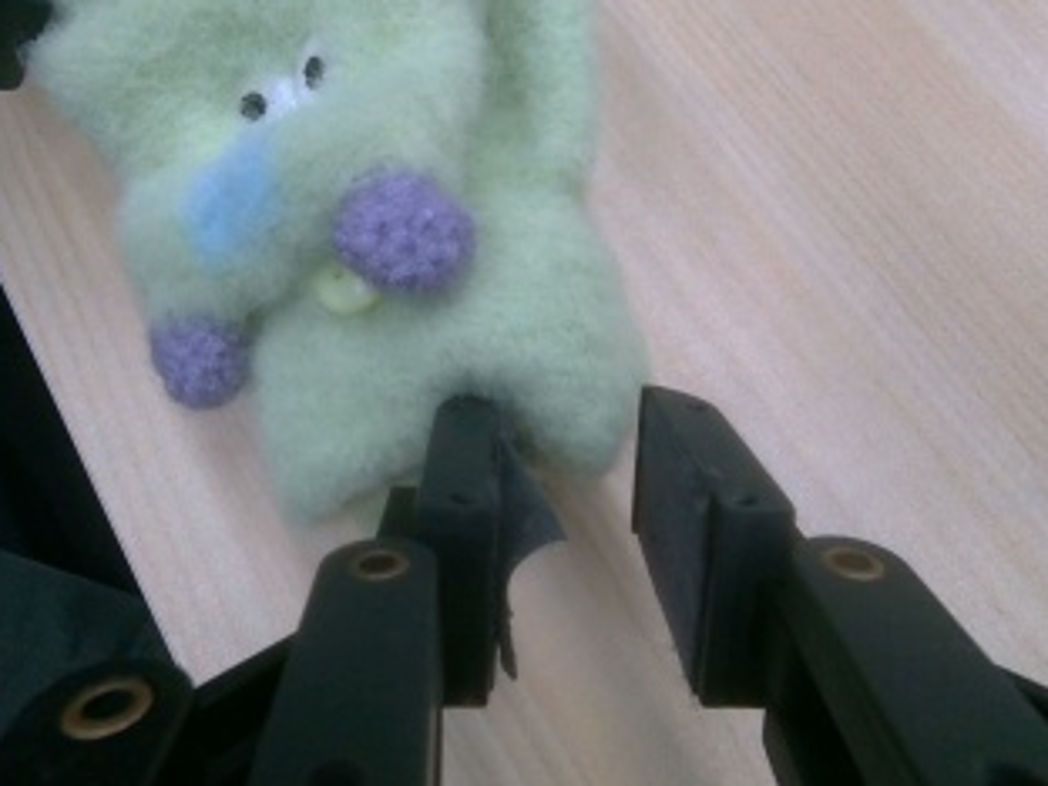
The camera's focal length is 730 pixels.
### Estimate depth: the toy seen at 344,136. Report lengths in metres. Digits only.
0.116

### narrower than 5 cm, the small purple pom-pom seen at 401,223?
yes

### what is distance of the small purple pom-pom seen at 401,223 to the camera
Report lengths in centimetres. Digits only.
11.3

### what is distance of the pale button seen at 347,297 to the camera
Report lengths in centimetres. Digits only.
12.2

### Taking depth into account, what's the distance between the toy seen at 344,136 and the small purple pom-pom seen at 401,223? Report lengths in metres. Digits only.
0.017

